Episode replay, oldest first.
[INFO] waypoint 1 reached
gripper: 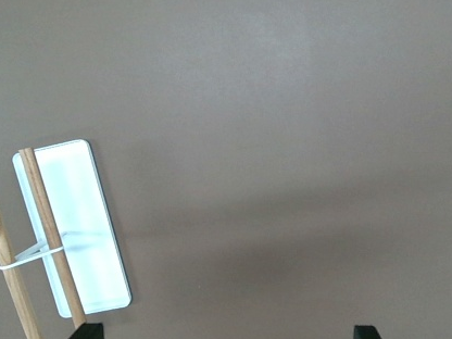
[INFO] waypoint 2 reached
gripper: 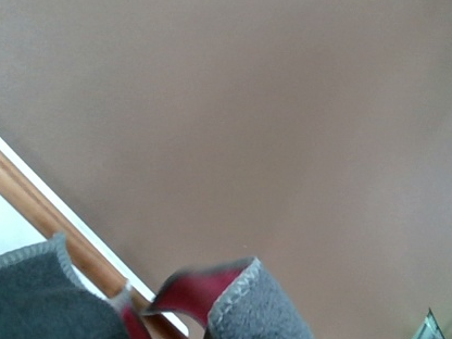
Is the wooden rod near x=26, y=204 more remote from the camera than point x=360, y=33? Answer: No
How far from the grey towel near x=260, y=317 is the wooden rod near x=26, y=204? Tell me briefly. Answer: About 14.0 centimeters apart.
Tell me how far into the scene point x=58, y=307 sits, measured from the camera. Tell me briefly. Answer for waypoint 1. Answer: About 61.6 centimeters from the camera.
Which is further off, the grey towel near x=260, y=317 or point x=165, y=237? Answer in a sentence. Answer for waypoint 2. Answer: The more distant is point x=165, y=237.
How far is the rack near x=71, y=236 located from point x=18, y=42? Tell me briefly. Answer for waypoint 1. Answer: approx 26.5 centimeters
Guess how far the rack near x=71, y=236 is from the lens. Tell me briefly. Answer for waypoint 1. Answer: Depth: 59.7 centimeters.
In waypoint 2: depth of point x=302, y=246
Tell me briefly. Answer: Roughly 47.1 centimeters from the viewpoint.
